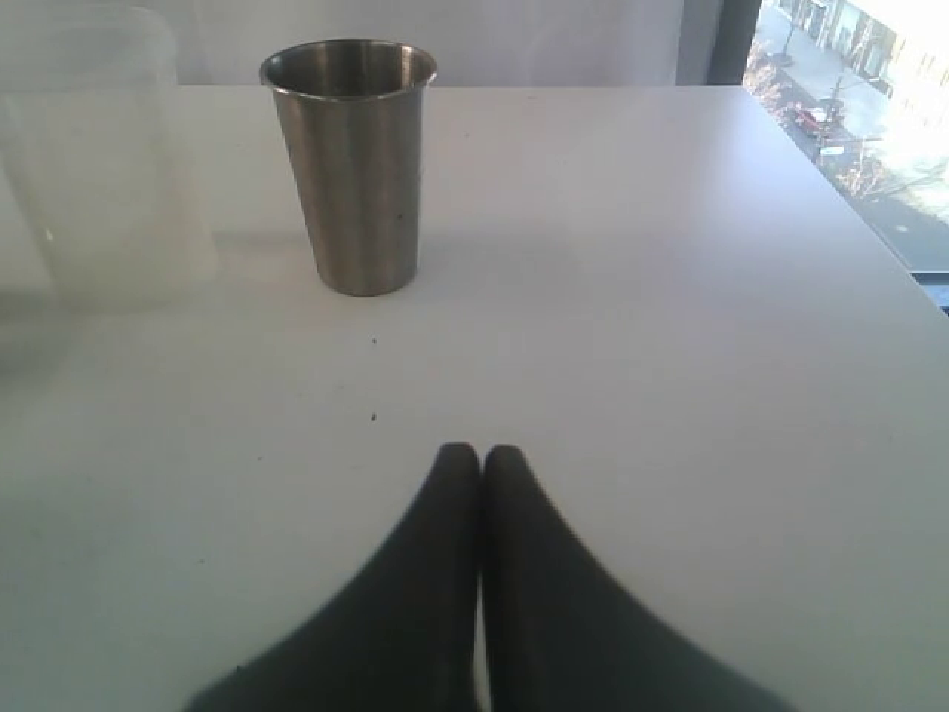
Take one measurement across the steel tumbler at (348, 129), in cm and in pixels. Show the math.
Actual span ≈ 14.3 cm
Edge pixels: (348, 39), (348, 294)
Apparent span = 294 − 39 = 255 px
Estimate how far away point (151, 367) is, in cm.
37.9
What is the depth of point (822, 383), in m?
0.37
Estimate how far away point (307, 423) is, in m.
0.34
